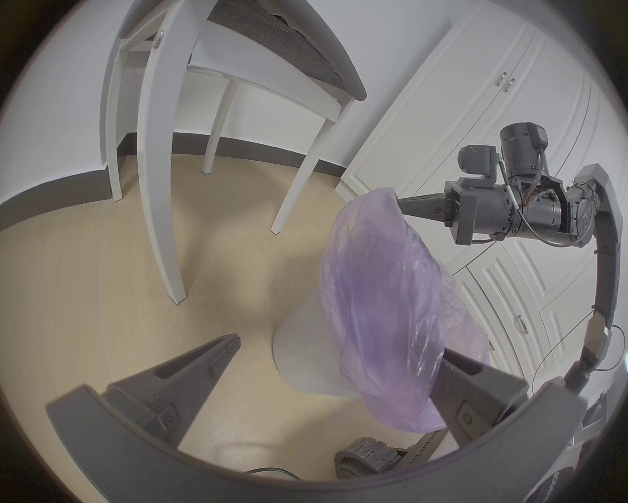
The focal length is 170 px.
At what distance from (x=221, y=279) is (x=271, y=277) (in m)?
0.123

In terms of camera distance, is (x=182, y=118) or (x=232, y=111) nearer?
(x=182, y=118)

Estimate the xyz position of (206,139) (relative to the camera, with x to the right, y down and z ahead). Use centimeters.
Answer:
(-45.0, -46.8, 55.0)

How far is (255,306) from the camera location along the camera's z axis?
1.144ft

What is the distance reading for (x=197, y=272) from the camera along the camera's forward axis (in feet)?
1.058

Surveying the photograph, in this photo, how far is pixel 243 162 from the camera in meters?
0.707

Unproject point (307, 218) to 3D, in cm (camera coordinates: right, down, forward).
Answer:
(-2.8, -13.2, 67.2)

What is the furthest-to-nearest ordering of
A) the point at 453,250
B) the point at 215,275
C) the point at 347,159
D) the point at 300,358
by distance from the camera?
the point at 347,159 > the point at 453,250 > the point at 215,275 > the point at 300,358

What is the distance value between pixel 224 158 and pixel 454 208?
0.846 meters

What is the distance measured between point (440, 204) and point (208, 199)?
0.575 metres

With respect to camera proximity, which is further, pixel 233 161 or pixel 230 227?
pixel 233 161

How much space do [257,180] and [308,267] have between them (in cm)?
44.9

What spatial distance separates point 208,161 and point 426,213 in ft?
2.177

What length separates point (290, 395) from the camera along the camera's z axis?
262 millimetres

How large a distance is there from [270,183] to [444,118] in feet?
2.766

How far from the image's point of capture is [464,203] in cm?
11.7

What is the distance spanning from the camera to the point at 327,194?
934 mm

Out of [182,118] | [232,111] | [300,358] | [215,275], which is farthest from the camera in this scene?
[232,111]

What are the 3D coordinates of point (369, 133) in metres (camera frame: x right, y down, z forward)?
(0.397, -0.849, 1.042)

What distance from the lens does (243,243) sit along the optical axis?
43.6 cm

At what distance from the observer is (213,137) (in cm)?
44.2

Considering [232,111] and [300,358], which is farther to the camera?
[232,111]

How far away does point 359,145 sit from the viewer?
1105 mm
